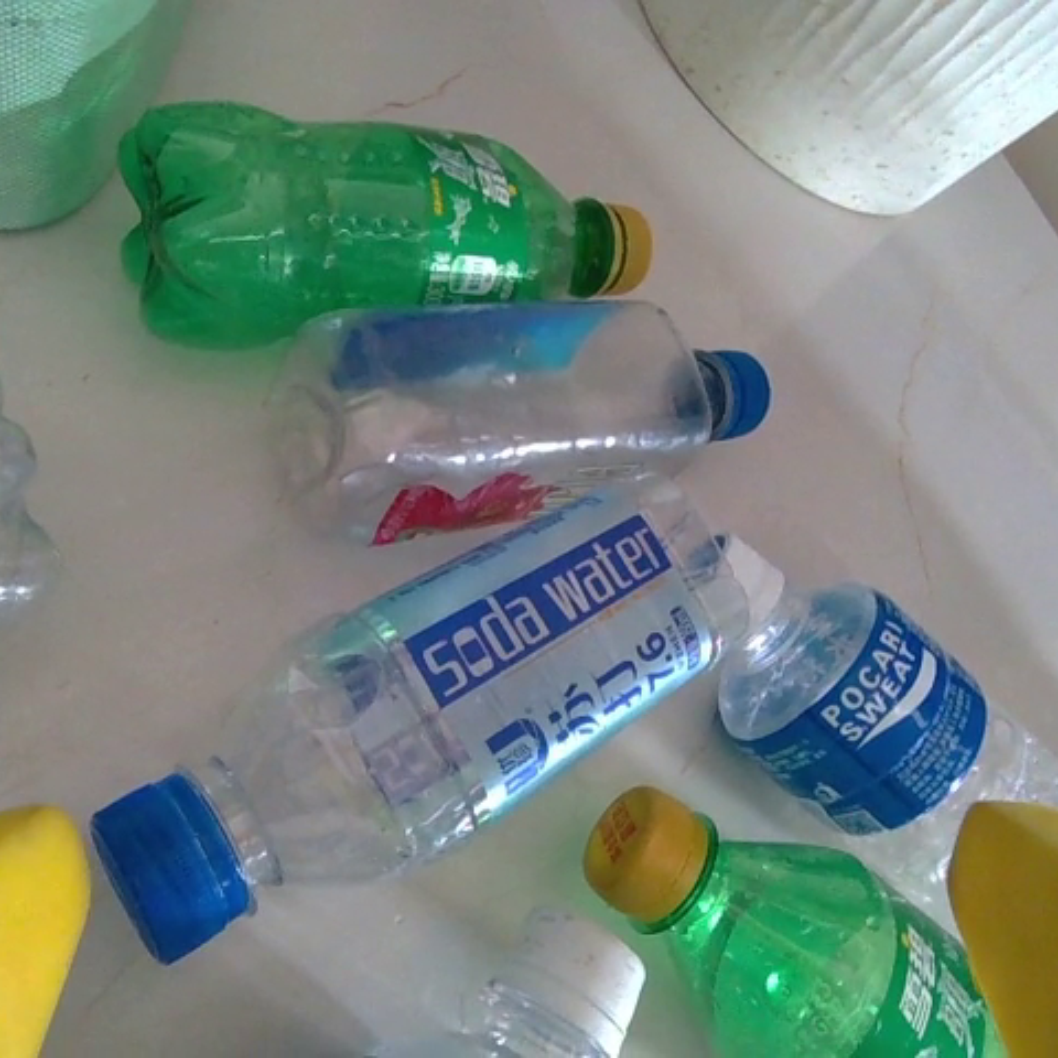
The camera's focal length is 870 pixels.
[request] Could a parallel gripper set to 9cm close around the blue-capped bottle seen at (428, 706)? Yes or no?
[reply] yes
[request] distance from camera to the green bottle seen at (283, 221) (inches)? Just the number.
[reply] 8.3
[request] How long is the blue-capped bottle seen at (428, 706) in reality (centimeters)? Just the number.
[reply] 15.6
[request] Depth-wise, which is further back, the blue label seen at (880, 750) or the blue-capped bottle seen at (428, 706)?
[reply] blue label
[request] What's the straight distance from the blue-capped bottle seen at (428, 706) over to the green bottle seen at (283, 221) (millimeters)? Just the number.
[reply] 122
